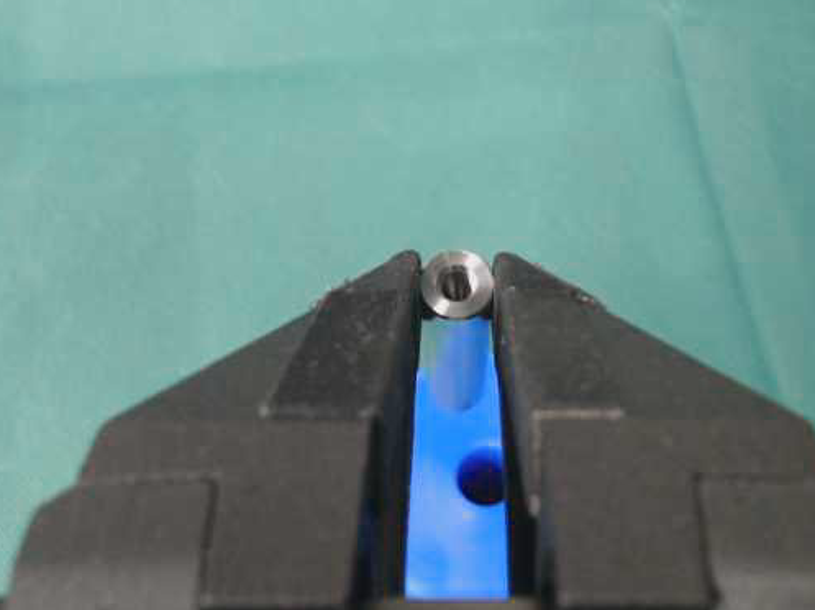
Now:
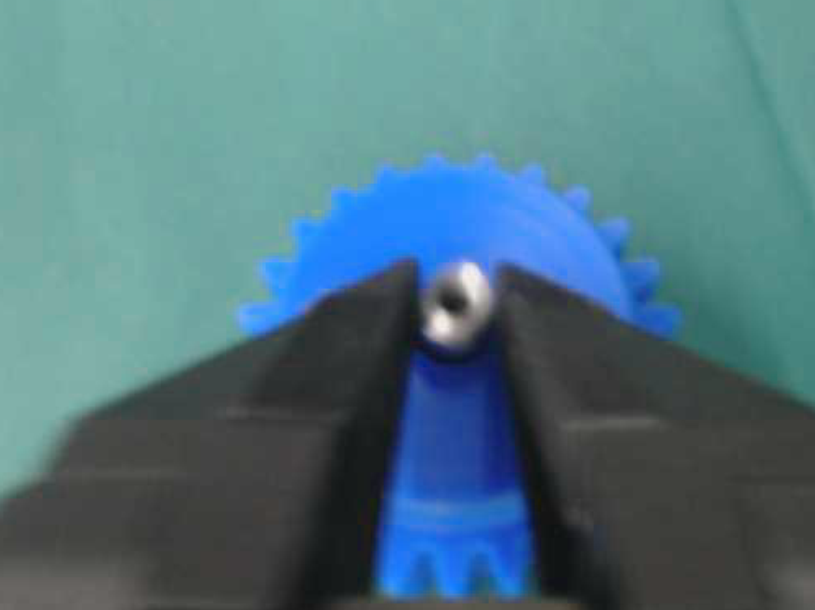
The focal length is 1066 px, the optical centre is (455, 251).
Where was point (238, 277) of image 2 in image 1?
hidden
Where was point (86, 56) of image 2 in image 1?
[206, 230]
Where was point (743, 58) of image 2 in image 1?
[719, 264]
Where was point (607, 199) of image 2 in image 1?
hidden
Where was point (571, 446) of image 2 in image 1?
on the gripper
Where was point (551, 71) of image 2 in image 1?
[569, 265]
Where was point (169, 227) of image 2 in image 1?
hidden
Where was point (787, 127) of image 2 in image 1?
[750, 322]
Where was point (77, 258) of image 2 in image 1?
hidden
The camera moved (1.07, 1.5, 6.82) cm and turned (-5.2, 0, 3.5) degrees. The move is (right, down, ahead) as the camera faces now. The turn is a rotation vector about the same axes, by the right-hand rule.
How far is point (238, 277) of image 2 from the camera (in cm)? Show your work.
Match in image 1: hidden, so can't triangulate
Depth ≈ 22.4 cm
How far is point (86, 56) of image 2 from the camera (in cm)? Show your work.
Match in image 1: (206, 230)
Lens distortion: small
With the camera's turn undone = (206, 230) rotated by (5.2, 0, -3.5) degrees = (201, 148)
Disparity in x = 201 − 86 = 115 px
Pixels from centre = 201 − 455 = -254 px
Depth = (focal length × move right − pixels from centre × move ahead) / disparity = (1066 × 1.07 − (-254) × 6.82) / 115 = (1140.62 − (-1732.28)) / 115 = 2872.9 / 115 = 25.0 cm
